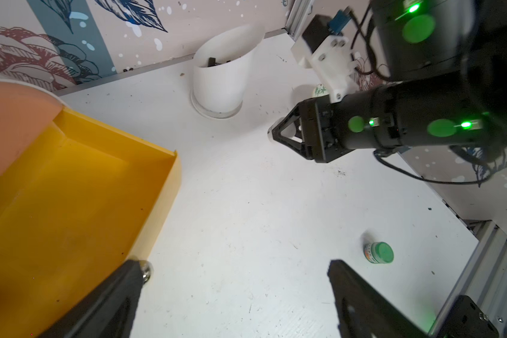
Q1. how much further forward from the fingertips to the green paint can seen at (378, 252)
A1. 0.184 meters.

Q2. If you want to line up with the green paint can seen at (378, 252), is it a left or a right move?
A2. Right.

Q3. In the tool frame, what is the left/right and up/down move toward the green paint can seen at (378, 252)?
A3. Right by 0.254 meters, then down by 0.221 meters.

